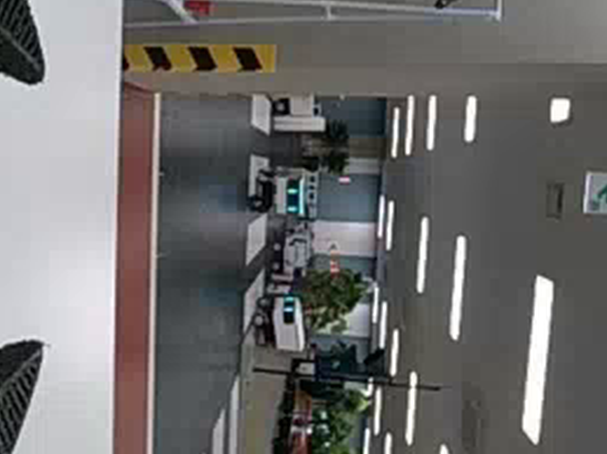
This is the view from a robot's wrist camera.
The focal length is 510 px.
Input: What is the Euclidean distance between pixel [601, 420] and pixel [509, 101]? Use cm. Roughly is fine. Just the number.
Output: 290
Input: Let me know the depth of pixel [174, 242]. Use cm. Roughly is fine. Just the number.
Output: 361
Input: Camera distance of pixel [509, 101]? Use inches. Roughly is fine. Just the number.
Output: 194
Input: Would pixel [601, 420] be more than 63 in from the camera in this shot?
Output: Yep.
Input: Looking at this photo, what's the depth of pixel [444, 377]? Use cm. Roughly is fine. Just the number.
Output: 682
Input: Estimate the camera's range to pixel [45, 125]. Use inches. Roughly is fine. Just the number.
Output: 16
